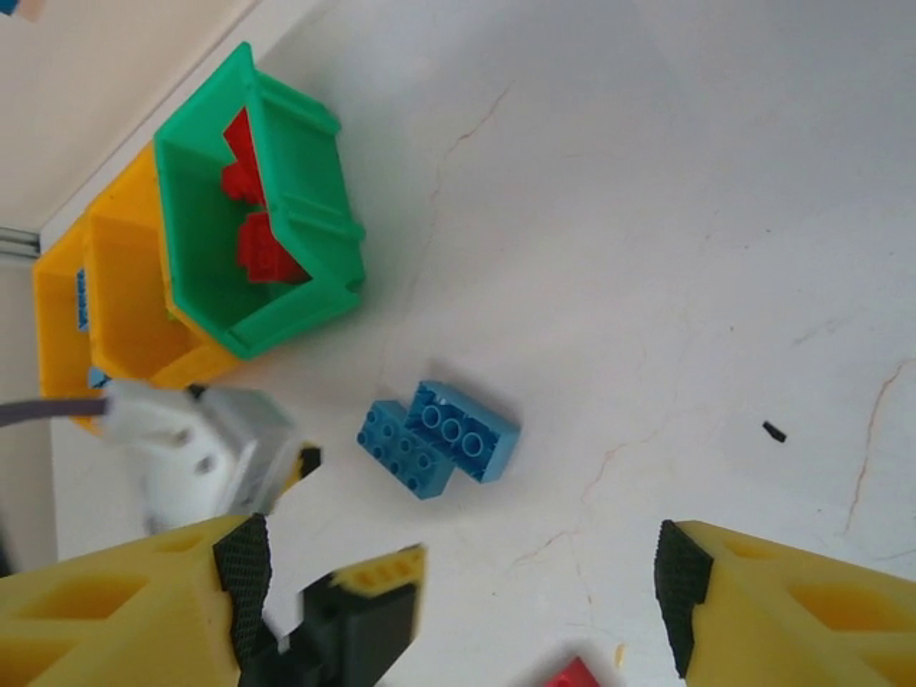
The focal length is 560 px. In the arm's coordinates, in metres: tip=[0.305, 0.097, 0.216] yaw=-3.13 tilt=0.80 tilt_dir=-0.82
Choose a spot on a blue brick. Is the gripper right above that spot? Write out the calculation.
Blue brick: pixel (447, 418)
Where the gripper would land: (710, 451)
Offset right in the picture ~ -0.136 m
Offset up in the picture ~ 0.013 m
Picture right, in the arm's axes = (cos(yaw), sin(yaw)) = (cos(-3.13), sin(-3.13)) = (-1.000, -0.012)
Picture up, in the arm's axes = (-sin(yaw), cos(yaw)) = (0.012, -1.000)
Move = offset right * picture right + offset up * picture up = -0.136 * (-1.000, -0.012) + 0.013 * (0.012, -1.000) = (0.136, -0.011) m
Goal = tip + move = (0.305, 0.097) + (0.136, -0.011) = (0.441, 0.086) m
Length of the move = sqrt(0.136**2 + (-0.011)**2) = 0.136 m
Lined up (within 0.02 m)? 0.136 >= 0.02, so no
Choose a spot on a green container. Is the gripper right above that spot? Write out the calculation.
Green container: pixel (249, 315)
Where the gripper would land: (710, 451)
Offset right in the picture ~ -0.317 m
Offset up in the picture ~ 0.086 m
Picture right, in the arm's axes = (cos(yaw), sin(yaw)) = (cos(-3.13), sin(-3.13)) = (-1.000, -0.012)
Picture up, in the arm's axes = (-sin(yaw), cos(yaw)) = (0.012, -1.000)
Move = offset right * picture right + offset up * picture up = -0.317 * (-1.000, -0.012) + 0.086 * (0.012, -1.000) = (0.318, -0.082) m
Goal = tip + move = (0.305, 0.097) + (0.318, -0.082) = (0.623, 0.015) m
Length of the move = sqrt(0.318**2 + (-0.082)**2) = 0.328 m
Lined up (within 0.02 m)? 0.328 >= 0.02, so no
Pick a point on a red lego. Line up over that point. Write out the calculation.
Red lego: pixel (262, 256)
Where the gripper would land: (710, 451)
Offset right in the picture ~ -0.281 m
Offset up in the picture ~ 0.122 m
Picture right, in the arm's axes = (cos(yaw), sin(yaw)) = (cos(-3.13), sin(-3.13)) = (-1.000, -0.012)
Picture up, in the arm's axes = (-sin(yaw), cos(yaw)) = (0.012, -1.000)
Move = offset right * picture right + offset up * picture up = -0.281 * (-1.000, -0.012) + 0.122 * (0.012, -1.000) = (0.282, -0.119) m
Goal = tip + move = (0.305, 0.097) + (0.282, -0.119) = (0.587, -0.022) m
Length of the move = sqrt(0.282**2 + (-0.119)**2) = 0.306 m
Lined up before the move (within 0.02 m)? 0.306 >= 0.02, so no
